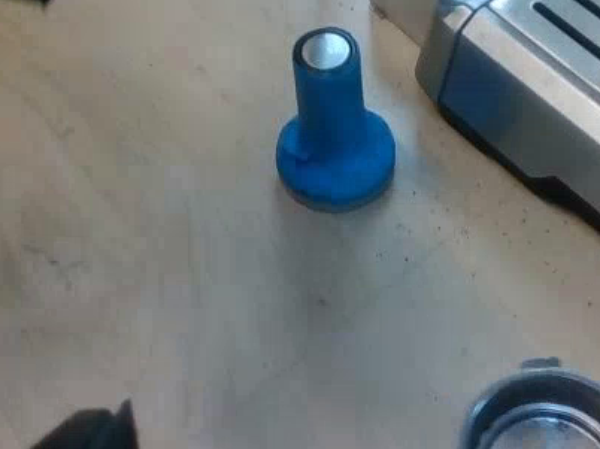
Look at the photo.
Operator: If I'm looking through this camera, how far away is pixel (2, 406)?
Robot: 34.8 centimeters
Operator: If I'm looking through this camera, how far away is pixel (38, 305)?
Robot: 37.1 centimeters
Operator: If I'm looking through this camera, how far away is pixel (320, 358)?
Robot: 34.6 centimeters
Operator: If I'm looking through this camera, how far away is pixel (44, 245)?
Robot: 38.6 centimeters
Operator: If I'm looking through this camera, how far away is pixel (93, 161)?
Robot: 40.8 centimeters
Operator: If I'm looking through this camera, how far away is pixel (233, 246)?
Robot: 37.7 centimeters
